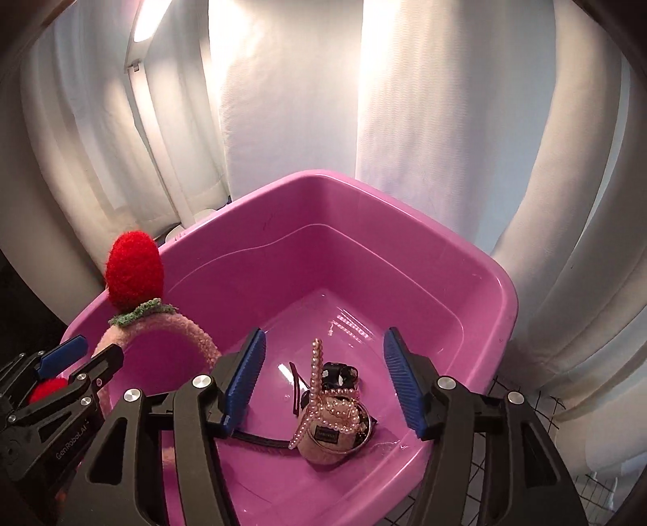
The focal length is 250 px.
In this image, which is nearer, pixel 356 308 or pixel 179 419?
pixel 179 419

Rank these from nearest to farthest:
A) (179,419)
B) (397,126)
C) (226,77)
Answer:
(179,419) < (397,126) < (226,77)

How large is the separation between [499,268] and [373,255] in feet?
0.44

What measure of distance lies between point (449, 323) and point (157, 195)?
547mm

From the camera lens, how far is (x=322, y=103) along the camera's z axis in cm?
25.6

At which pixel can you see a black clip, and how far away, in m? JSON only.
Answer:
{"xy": [340, 370], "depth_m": 0.285}

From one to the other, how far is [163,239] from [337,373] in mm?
488

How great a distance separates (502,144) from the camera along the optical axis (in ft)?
0.40

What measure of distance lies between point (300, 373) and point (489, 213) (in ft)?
0.91

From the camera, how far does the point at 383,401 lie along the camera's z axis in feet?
0.90

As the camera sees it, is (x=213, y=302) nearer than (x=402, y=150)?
No

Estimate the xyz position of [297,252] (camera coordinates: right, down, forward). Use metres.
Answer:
(-0.034, -0.031, 0.310)

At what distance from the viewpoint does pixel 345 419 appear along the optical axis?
228mm

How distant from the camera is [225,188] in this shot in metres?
0.54

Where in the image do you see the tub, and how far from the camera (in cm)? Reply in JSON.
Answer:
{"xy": [364, 251], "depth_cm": 26.9}

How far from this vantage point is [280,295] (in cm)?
33.7

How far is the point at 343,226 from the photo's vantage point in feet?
0.90

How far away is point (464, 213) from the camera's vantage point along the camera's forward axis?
0.18m

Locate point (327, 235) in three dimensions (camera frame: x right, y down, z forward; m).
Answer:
(0.004, -0.050, 0.298)

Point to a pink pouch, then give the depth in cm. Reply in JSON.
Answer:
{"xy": [324, 437], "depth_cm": 21.5}

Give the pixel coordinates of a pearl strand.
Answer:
(315, 378)
